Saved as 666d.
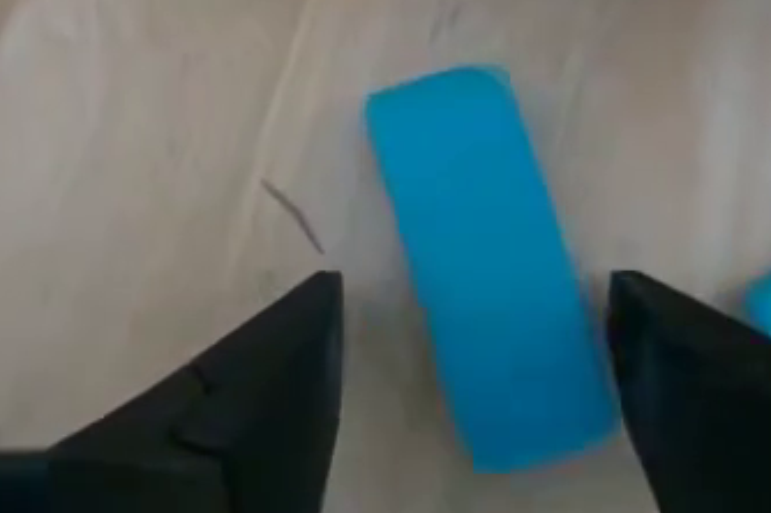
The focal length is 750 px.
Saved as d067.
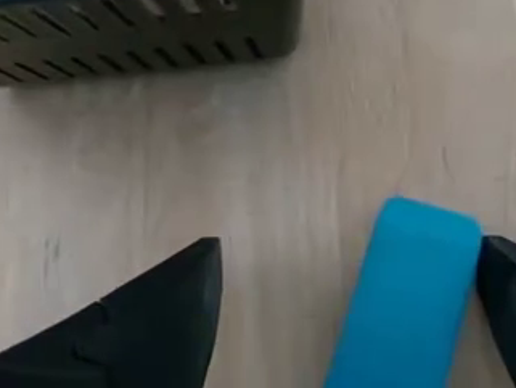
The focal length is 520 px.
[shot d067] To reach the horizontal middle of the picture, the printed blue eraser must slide left.
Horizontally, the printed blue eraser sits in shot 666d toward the right.
